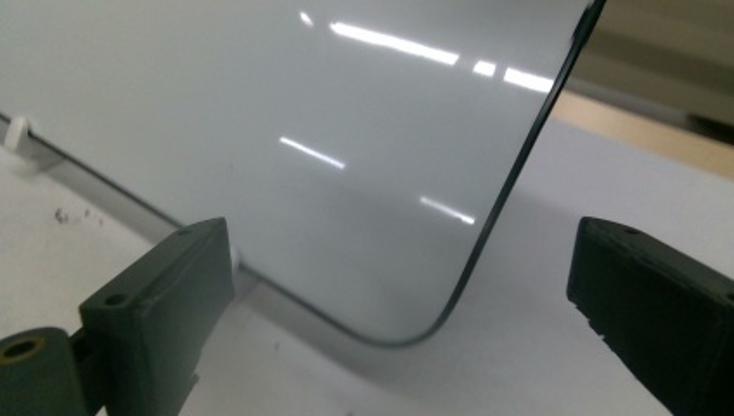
Input: Does pixel column 521, row 177 or pixel column 350, row 153 sit farther from the camera? Format: JSON
Output: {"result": "pixel column 521, row 177"}
Input: In terms of distance to the camera, which is greater: pixel column 589, row 205 or pixel column 137, row 144? Format: JSON
Output: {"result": "pixel column 589, row 205"}
Input: ok so pixel column 589, row 149 and pixel column 255, row 389, which one is further away from the camera in this shot
Format: JSON
Output: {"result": "pixel column 589, row 149"}
